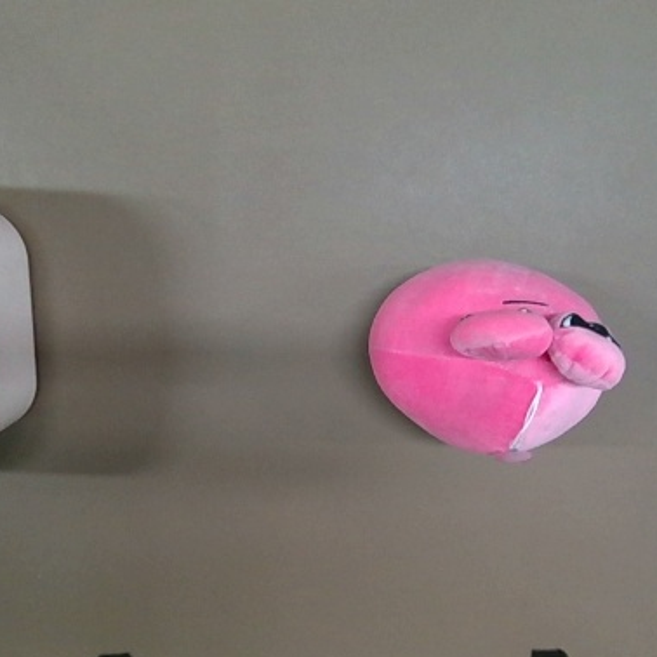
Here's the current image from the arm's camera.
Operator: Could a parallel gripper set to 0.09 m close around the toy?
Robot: No.
